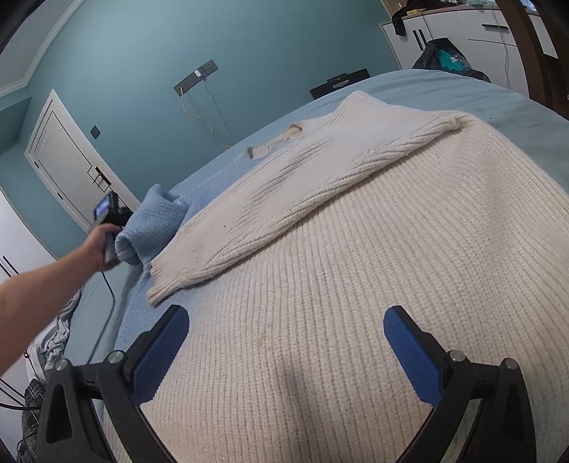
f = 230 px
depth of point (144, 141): 1.50 m.
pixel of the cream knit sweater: (360, 287)
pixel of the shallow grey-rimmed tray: Not in frame.
